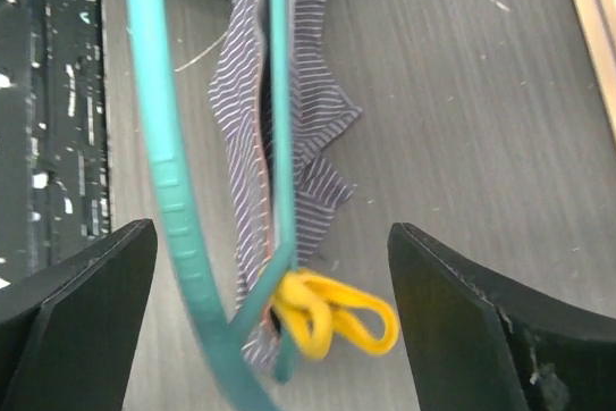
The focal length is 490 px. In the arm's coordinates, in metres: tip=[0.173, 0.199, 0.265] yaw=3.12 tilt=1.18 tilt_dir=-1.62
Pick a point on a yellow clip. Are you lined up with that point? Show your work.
Yellow clip: at (313, 301)
Spot straight below the gripper: (254, 292)
Offset right in the picture: about 0.014 m
Offset up in the picture: about -0.019 m
Picture right, in the arm's axes = (cos(yaw), sin(yaw)) = (cos(3.12), sin(3.12)) = (-1.000, 0.022)
Picture up, in the arm's axes = (-sin(yaw), cos(yaw)) = (-0.022, -1.000)
Move = offset right * picture right + offset up * picture up = 0.014 * (-1.000, 0.022) + (-0.019) * (-0.022, -1.000) = (-0.014, 0.019) m
Goal = tip + move = (0.173, 0.199) + (-0.014, 0.019) = (0.159, 0.218) m
Length of the move = sqrt((-0.014)^2 + 0.019^2) = 0.024 m
Lined up (within 0.02 m)? 0.024 >= 0.02, so no
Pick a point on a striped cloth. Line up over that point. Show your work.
Striped cloth: at (326, 111)
Spot straight below the gripper: (254, 292)
Offset right in the picture: about 0.061 m
Offset up in the picture: about 0.152 m
Picture right, in the arm's axes = (cos(yaw), sin(yaw)) = (cos(3.12), sin(3.12)) = (-1.000, 0.022)
Picture up, in the arm's axes = (-sin(yaw), cos(yaw)) = (-0.022, -1.000)
Move = offset right * picture right + offset up * picture up = 0.061 * (-1.000, 0.022) + 0.152 * (-0.022, -1.000) = (-0.064, -0.151) m
Goal = tip + move = (0.173, 0.199) + (-0.064, -0.151) = (0.109, 0.048) m
Length of the move = sqrt((-0.064)^2 + (-0.151)^2) = 0.164 m
Lined up before the move (within 0.02 m)? 0.164 >= 0.02, so no
